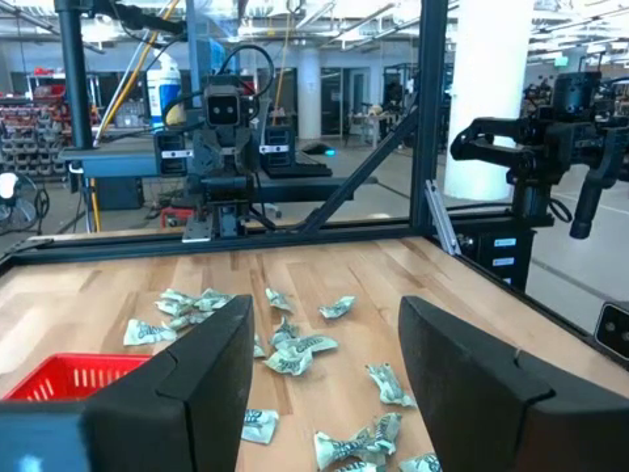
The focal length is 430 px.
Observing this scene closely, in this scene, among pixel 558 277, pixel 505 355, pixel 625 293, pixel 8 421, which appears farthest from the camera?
pixel 558 277

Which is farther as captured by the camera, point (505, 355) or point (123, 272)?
point (123, 272)

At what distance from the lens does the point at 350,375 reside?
341 mm

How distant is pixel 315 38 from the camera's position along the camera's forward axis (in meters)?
3.262

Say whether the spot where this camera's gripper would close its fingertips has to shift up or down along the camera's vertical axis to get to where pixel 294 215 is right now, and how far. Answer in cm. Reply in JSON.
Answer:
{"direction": "up", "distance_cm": 5.4}

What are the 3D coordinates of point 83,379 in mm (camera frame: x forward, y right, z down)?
(316, -180, 111)

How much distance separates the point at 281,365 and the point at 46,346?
21.2 centimetres

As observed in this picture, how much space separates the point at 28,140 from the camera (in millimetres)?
3134

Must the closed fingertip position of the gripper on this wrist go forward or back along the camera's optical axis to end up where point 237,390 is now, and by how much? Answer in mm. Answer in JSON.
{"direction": "back", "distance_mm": 26}

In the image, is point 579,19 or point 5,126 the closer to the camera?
point 5,126

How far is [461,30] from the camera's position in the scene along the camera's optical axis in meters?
2.845

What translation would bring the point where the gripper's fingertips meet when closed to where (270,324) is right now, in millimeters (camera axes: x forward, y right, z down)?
(297, -46, 65)

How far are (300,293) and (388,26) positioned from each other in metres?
3.329

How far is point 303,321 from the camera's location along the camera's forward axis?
41.2 centimetres

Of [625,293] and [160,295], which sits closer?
[160,295]

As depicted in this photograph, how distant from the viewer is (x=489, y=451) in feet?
0.225

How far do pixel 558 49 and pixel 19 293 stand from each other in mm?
4218

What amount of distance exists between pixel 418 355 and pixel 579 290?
82.93 inches

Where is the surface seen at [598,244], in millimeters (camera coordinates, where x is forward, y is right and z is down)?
(2345, 1513, 46)

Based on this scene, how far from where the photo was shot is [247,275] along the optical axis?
498 millimetres

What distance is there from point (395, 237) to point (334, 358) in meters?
0.300

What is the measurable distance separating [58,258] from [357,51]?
10.592ft

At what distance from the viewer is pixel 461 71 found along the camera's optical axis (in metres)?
2.902

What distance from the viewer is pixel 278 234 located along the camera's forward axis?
1.977 ft

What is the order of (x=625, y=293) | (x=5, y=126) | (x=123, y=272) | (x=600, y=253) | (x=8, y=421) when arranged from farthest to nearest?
(x=5, y=126), (x=600, y=253), (x=625, y=293), (x=123, y=272), (x=8, y=421)

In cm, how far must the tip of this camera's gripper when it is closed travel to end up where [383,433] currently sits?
21.2

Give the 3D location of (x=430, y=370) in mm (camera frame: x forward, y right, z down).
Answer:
(88, 24, 28)
